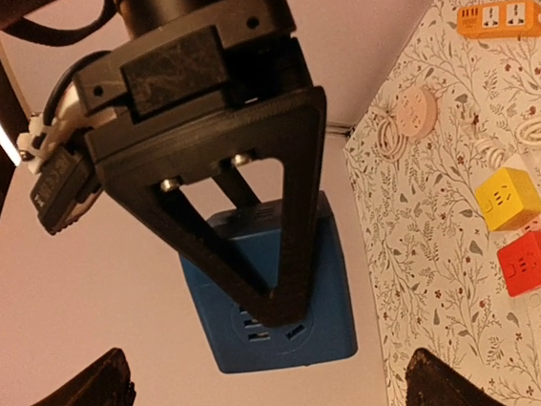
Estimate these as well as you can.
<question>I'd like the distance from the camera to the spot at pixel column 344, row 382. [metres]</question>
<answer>about 0.641 meters</answer>
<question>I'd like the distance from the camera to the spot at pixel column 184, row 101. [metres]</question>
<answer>about 0.077 meters</answer>
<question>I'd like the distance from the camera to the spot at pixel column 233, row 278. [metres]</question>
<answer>about 0.102 meters</answer>
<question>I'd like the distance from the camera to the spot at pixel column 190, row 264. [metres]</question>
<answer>about 0.112 meters</answer>
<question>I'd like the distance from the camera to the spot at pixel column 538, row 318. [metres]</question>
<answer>about 0.292 meters</answer>
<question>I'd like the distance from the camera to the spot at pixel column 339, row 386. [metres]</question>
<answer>about 0.634 meters</answer>
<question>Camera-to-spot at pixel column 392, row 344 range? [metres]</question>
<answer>about 0.653 meters</answer>
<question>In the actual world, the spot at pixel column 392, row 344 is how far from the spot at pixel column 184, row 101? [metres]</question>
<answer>about 0.734 meters</answer>
